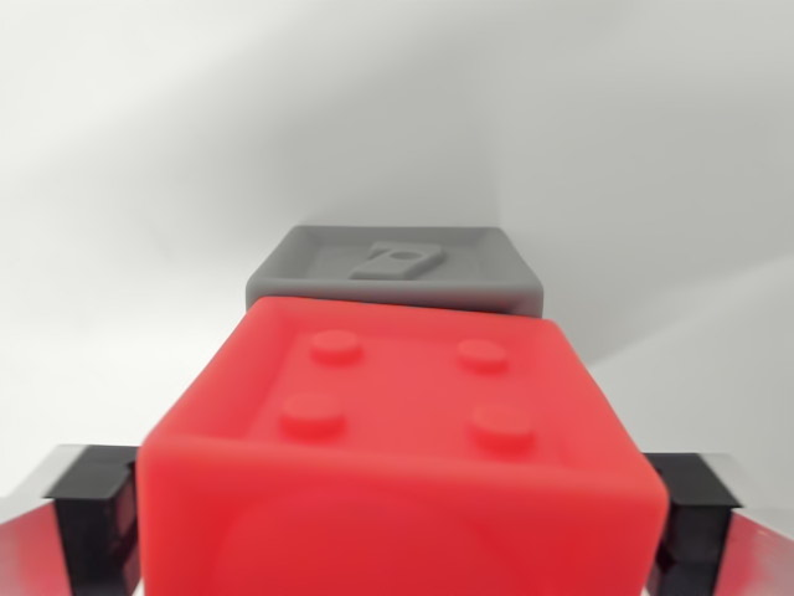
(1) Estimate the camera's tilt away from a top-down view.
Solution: 17 degrees.
